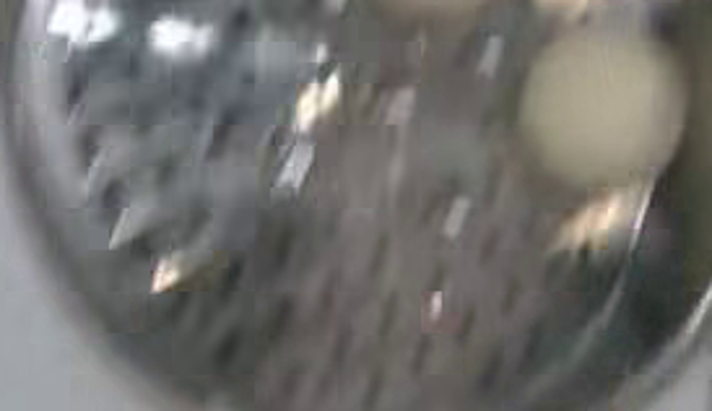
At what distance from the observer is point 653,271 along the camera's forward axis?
362 mm

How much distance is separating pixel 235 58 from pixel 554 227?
0.157 meters

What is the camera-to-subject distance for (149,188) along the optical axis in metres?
0.336

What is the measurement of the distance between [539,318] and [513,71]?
11.1 cm

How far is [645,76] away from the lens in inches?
14.10

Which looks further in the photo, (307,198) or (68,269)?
(307,198)

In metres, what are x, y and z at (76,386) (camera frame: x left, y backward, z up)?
(0.150, -0.452, -0.097)

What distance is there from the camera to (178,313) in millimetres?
328

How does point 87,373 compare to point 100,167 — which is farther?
point 87,373

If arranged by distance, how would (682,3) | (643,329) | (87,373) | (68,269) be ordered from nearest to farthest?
(68,269)
(643,329)
(682,3)
(87,373)

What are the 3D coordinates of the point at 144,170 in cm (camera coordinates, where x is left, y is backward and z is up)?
(8.3, -33.6, 1.3)

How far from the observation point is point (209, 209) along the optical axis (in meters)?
0.342

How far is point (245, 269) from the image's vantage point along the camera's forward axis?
34.2 centimetres

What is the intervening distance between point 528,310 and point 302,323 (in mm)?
103

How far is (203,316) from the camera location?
1.089 feet

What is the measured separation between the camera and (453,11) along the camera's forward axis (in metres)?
0.379

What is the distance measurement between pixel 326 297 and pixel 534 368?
9.7 cm

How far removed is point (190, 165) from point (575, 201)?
0.550 feet

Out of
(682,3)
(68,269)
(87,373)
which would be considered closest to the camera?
(68,269)

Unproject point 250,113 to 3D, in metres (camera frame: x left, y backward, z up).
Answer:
(0.043, -0.355, 0.037)

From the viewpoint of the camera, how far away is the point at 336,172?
1.186ft

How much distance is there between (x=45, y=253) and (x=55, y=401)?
0.167 m

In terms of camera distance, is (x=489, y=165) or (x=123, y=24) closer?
(x=123, y=24)
